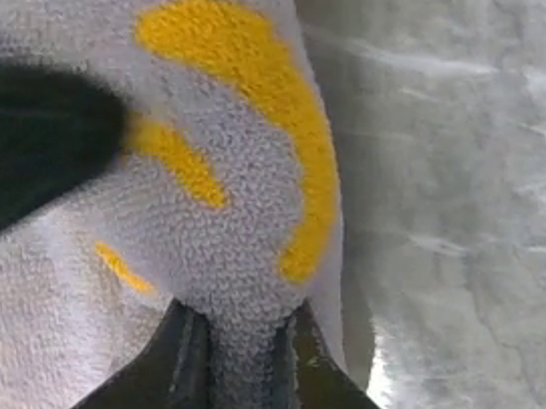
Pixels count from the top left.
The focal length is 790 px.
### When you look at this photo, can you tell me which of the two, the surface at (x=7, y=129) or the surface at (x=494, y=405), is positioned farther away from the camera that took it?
the surface at (x=494, y=405)

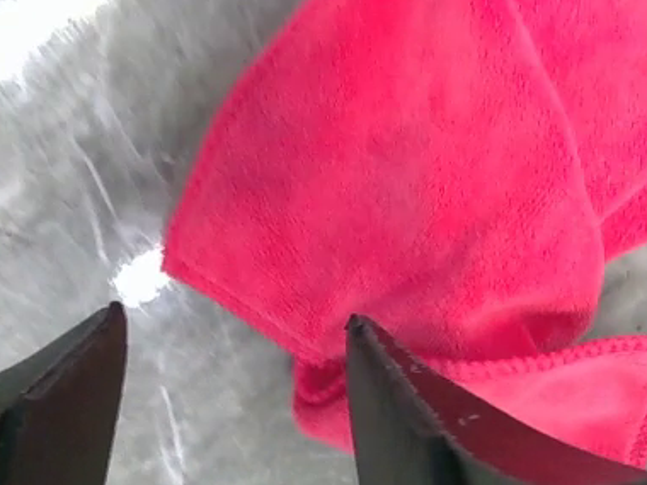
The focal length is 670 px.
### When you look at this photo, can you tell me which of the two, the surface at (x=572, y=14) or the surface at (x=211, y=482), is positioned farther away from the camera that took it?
the surface at (x=211, y=482)

